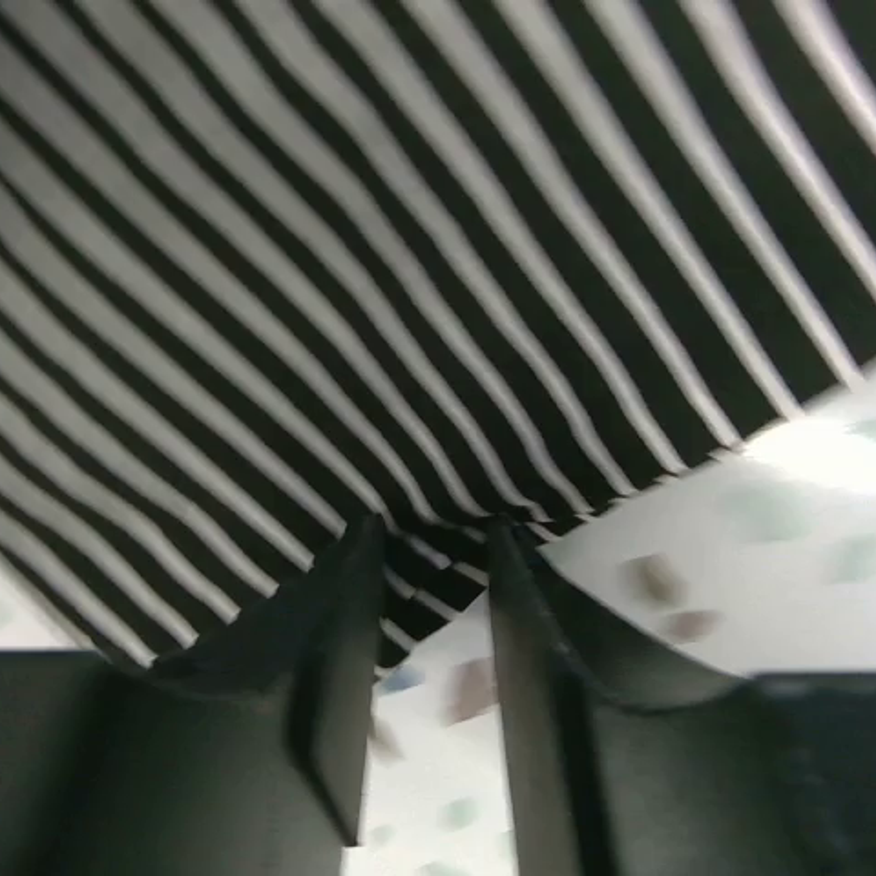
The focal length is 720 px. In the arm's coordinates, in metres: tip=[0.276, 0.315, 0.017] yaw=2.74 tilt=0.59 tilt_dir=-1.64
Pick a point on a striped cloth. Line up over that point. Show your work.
Striped cloth: pixel (212, 281)
Going straight down, the gripper lands at: (439, 523)
Gap right in the picture ≈ -0.046 m
Gap up in the picture ≈ 0.050 m
Picture right, in the arm's axes = (cos(yaw), sin(yaw)) = (cos(2.74), sin(2.74)) = (-0.920, 0.391)
Picture up, in the arm's axes = (-sin(yaw), cos(yaw)) = (-0.391, -0.920)
Move = gap right × picture right + gap up × picture up = -0.046 × (-0.920, 0.391) + 0.050 × (-0.391, -0.920) = (0.023, -0.064) m
New position = tip + move = (0.276, 0.315) + (0.023, -0.064) = (0.299, 0.251) m
Distance to move = √(0.023² + (-0.064)²) = 0.068 m
Lined up to begin with (within 0.02 m)? 0.068 ≥ 0.02, so no
